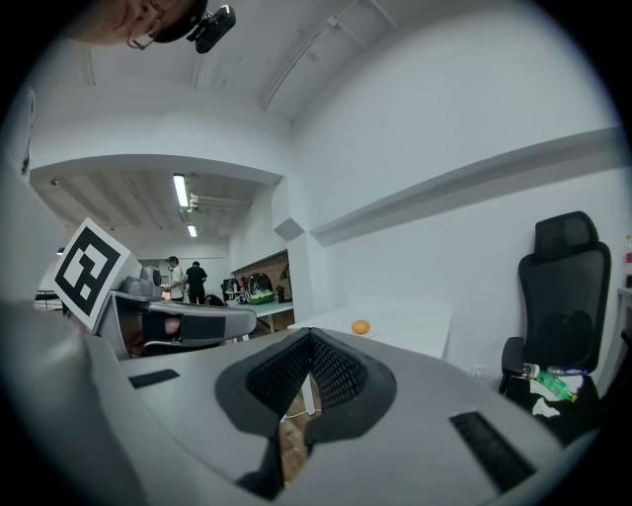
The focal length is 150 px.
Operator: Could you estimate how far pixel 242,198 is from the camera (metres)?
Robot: Depth: 3.239 m.
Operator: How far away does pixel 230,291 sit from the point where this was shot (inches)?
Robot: 142.7 in.
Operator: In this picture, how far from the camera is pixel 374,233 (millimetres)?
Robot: Looks like 1034 mm.
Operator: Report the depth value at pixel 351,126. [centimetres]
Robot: Pixel 351,126 sits about 93.6 cm away.
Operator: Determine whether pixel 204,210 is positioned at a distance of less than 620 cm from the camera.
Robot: yes
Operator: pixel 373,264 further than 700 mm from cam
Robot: yes
